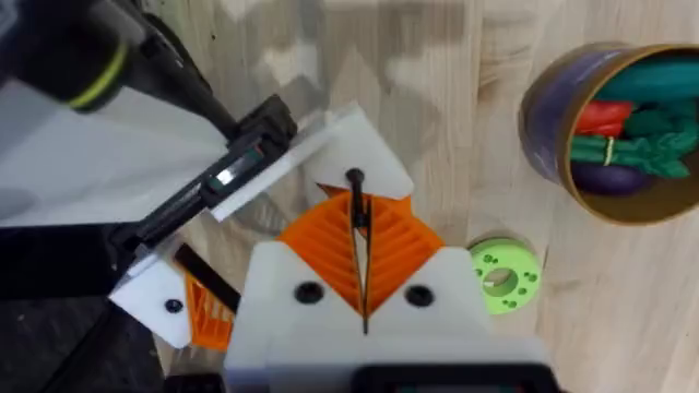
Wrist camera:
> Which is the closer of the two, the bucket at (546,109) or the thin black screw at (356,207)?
the thin black screw
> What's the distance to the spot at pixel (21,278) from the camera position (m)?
1.492 m
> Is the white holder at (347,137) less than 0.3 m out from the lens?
yes
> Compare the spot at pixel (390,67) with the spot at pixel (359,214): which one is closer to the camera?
the spot at pixel (359,214)
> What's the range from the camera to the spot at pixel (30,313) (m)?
1.583 m
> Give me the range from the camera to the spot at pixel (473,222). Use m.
0.419 m
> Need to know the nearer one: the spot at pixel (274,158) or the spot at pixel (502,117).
the spot at pixel (274,158)
